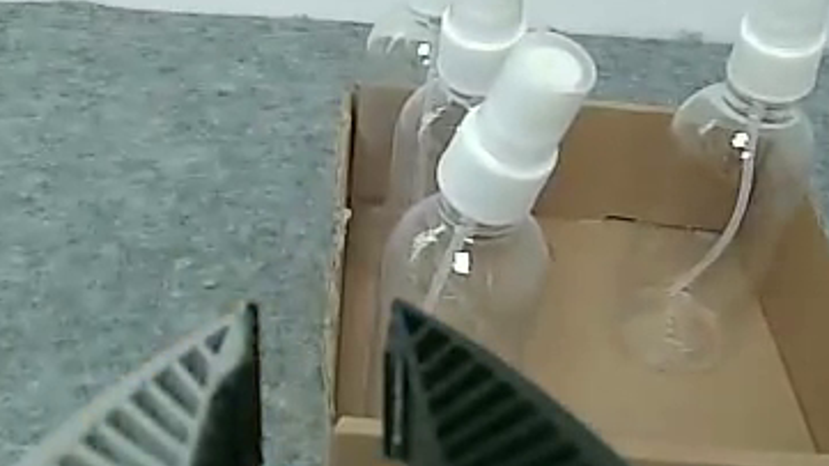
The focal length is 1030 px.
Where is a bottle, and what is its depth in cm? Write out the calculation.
Position in the image: (742, 129)
Opposite edges: (674, 141), (808, 180)
Size in the image = √((808 - 674)² + (180 - 141)²) = 140 px
Physical size ≈ 3.9 cm
Depth = focal length × physical size / size in the image = 1030 × 3.9 / 140 = 28.7 cm
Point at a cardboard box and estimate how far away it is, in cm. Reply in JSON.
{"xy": [690, 421], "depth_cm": 31.6}
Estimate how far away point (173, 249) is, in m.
0.36
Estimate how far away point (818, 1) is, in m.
0.26
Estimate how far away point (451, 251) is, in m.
0.24
